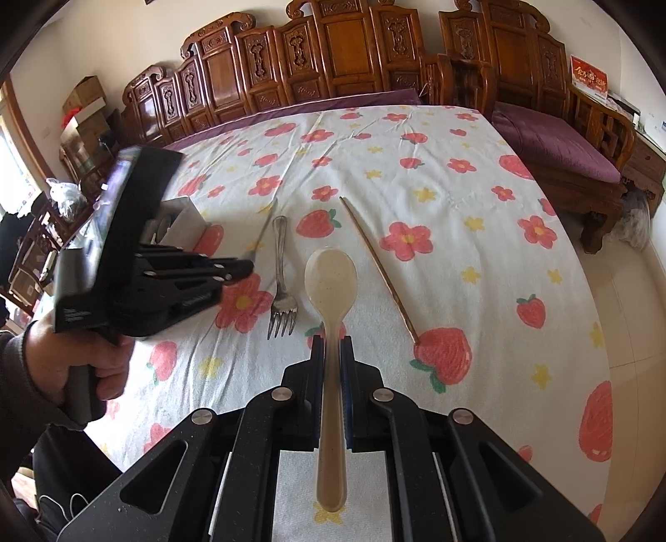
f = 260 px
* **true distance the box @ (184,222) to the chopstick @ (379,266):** 0.256 m.
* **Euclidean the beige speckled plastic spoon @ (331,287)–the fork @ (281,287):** 0.123 m.
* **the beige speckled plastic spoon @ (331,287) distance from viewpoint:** 0.138 m.
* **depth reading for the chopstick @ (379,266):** 0.240 m.
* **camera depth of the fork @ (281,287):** 0.251 m.
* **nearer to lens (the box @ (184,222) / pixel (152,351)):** Pixel (152,351).
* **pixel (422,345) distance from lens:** 0.190 m.
